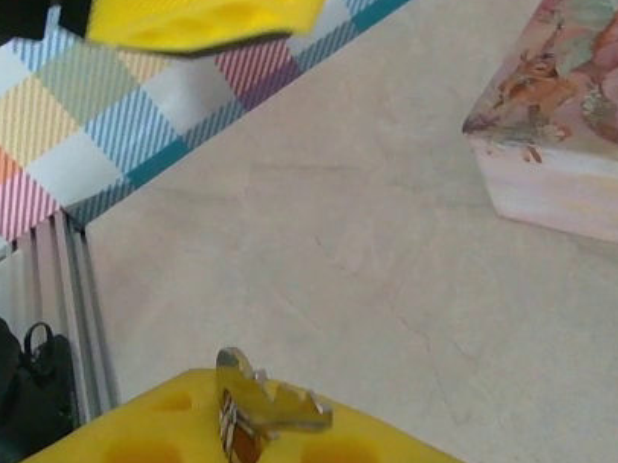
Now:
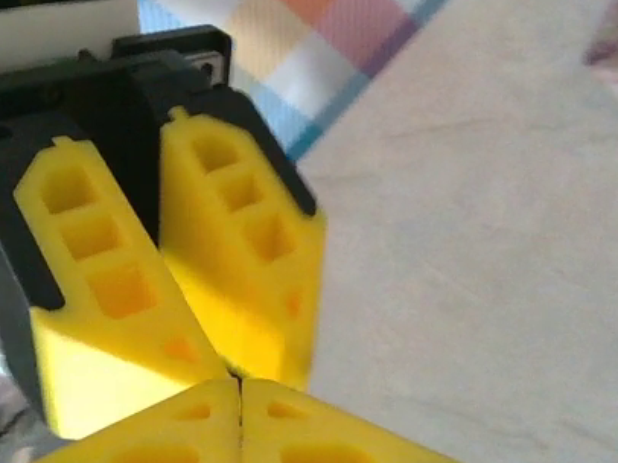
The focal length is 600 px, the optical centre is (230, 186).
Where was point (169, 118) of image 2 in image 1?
moved
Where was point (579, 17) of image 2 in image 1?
[447, 95]
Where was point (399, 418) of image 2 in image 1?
hidden
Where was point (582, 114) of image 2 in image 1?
[440, 180]
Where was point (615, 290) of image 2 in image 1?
[449, 342]
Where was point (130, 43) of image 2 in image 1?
moved
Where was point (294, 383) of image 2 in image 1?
moved
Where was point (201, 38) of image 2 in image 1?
moved
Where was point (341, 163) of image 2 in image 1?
[205, 183]
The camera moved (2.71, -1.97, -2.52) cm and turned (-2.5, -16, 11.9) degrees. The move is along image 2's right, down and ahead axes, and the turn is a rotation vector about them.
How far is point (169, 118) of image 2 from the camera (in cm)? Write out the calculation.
In image 1: it moved, so can't triangulate
Depth by eye ≈ 14.0 cm
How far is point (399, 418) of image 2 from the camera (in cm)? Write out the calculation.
In image 1: hidden, so can't triangulate
Depth by eye ≈ 43.4 cm
